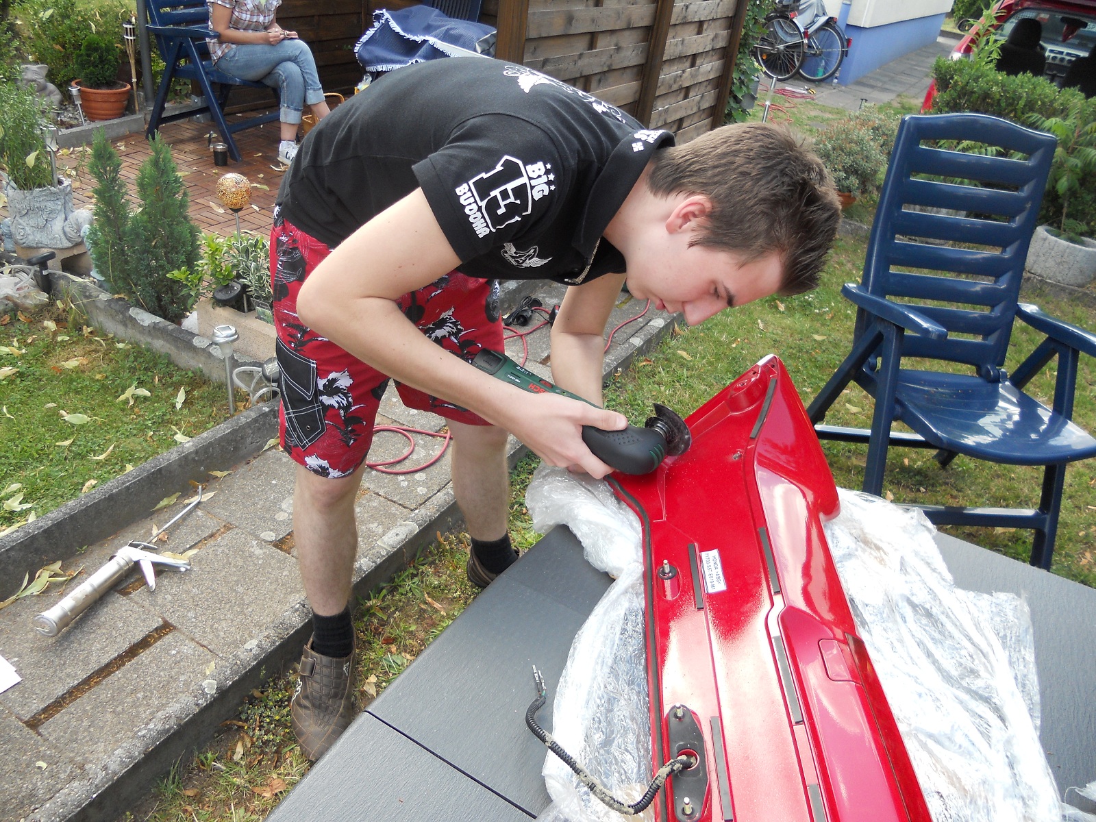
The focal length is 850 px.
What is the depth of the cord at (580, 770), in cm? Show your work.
Edge pixels: (532, 672), (696, 765)
Physical size ≈ 19.5 cm
Size in the image = √((696 - 532)² + (765 - 672)²) = 189 px
Distance from the camera = focal length × physical size / size in the image = 850 × 19.5 / 189 = 87.7 cm
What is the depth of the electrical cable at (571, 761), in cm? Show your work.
Edge pixels: (532, 671), (696, 764)
Physical size ≈ 19.5 cm
Size in the image = √((696 - 532)² + (764 - 671)²) = 189 px
Distance from the camera = focal length × physical size / size in the image = 850 × 19.5 / 189 = 87.7 cm
